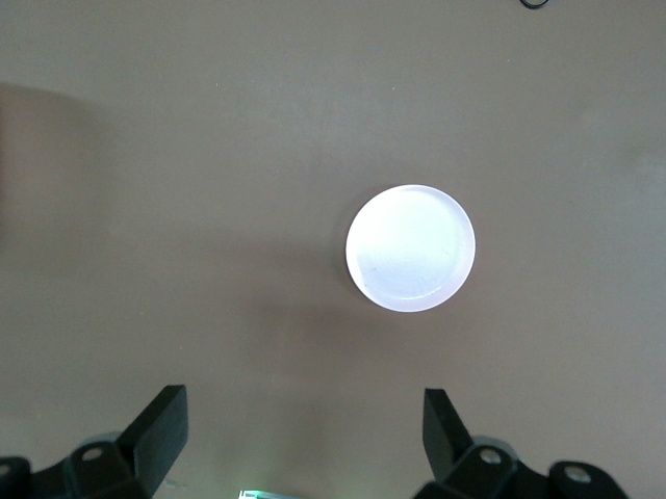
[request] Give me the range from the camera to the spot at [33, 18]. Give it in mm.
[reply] approx. 520 mm
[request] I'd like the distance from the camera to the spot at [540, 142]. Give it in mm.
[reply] approx. 567 mm
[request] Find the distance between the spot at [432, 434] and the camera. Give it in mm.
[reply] approx. 135 mm
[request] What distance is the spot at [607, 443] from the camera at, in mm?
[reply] approx. 661 mm
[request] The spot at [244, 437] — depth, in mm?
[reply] approx. 644 mm
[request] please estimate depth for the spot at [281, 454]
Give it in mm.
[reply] approx. 652 mm
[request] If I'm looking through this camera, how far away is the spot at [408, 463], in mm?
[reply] approx. 660 mm
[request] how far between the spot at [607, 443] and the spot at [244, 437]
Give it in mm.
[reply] approx. 598 mm
